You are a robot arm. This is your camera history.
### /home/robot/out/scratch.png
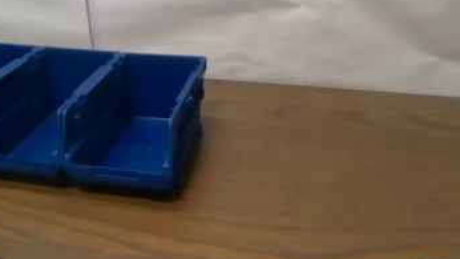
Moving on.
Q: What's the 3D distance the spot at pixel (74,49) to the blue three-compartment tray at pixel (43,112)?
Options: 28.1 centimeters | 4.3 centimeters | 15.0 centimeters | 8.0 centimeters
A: 8.0 centimeters
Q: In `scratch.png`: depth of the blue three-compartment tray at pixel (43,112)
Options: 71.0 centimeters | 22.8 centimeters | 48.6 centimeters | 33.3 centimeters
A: 48.6 centimeters
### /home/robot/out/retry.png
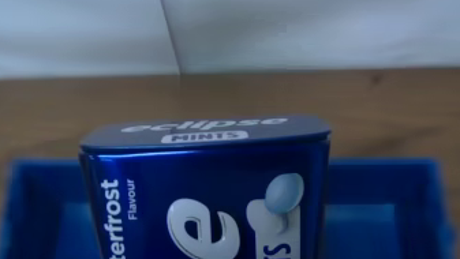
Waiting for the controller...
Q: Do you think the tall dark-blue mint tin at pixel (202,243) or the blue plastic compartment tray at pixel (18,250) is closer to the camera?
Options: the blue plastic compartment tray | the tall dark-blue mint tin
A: the tall dark-blue mint tin
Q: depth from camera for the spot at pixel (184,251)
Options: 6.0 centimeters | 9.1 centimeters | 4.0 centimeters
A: 6.0 centimeters
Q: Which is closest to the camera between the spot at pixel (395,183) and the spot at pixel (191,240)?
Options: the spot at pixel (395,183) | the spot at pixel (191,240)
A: the spot at pixel (191,240)
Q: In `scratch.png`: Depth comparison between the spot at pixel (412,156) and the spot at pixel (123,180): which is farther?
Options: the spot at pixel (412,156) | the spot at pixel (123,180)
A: the spot at pixel (412,156)
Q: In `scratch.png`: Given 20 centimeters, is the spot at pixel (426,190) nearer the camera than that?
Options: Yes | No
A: No
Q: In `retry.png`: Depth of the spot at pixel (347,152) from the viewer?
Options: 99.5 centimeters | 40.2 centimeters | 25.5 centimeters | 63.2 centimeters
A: 40.2 centimeters
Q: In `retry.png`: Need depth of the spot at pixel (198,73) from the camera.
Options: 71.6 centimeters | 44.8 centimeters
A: 44.8 centimeters
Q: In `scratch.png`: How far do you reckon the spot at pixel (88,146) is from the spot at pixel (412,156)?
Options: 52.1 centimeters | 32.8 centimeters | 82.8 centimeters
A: 32.8 centimeters
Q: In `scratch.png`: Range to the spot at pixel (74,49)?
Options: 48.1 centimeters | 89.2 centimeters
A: 48.1 centimeters
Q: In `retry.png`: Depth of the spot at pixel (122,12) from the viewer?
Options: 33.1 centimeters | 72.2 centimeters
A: 33.1 centimeters
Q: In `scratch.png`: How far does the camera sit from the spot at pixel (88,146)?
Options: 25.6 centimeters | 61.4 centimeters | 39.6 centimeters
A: 39.6 centimeters
